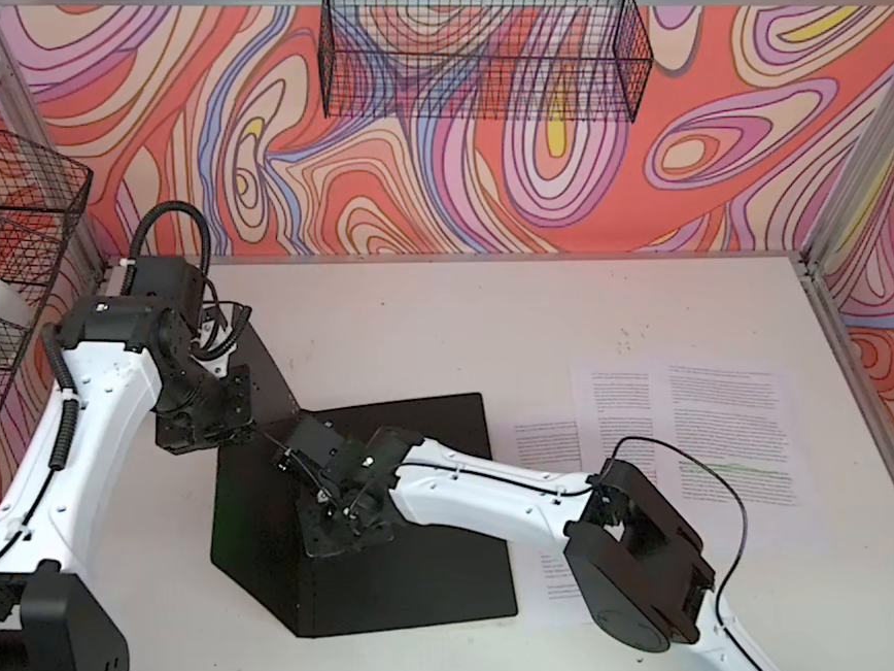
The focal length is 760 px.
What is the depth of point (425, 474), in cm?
65.7
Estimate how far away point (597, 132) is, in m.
1.120
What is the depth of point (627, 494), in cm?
57.3
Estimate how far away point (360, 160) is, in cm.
113.5
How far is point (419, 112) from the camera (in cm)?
109.2
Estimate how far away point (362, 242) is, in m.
1.262
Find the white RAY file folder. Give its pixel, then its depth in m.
(467, 571), 0.901 m
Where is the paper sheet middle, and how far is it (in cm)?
(624, 412), 105.6 cm
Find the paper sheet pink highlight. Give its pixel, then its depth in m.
(547, 442), 1.020 m
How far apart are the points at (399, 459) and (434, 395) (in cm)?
36.2
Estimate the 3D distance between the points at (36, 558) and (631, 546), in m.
0.429
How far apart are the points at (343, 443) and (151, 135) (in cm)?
61.7
